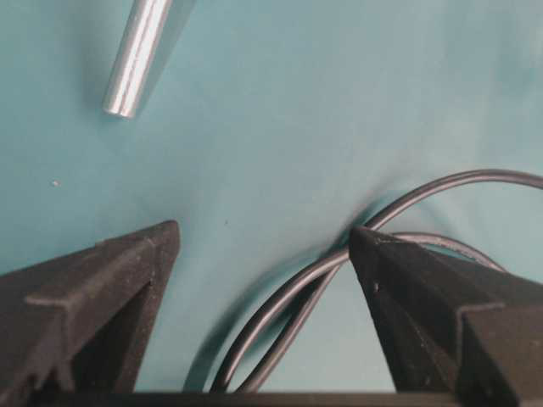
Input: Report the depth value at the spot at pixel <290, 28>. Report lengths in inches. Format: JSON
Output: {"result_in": 8.9}
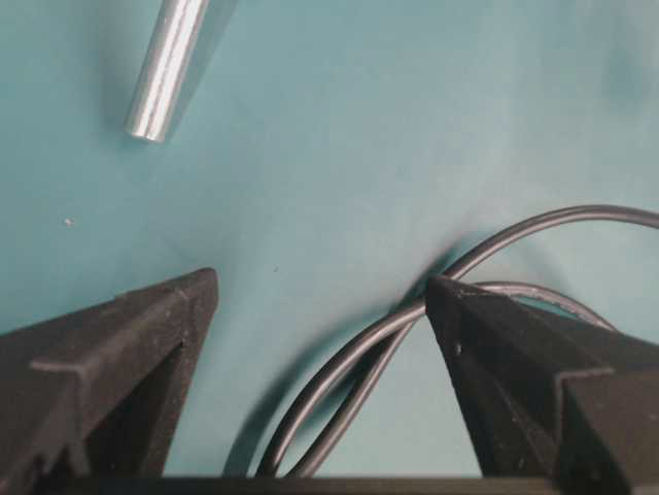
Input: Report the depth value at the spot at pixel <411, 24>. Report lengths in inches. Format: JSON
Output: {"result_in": 9.4}
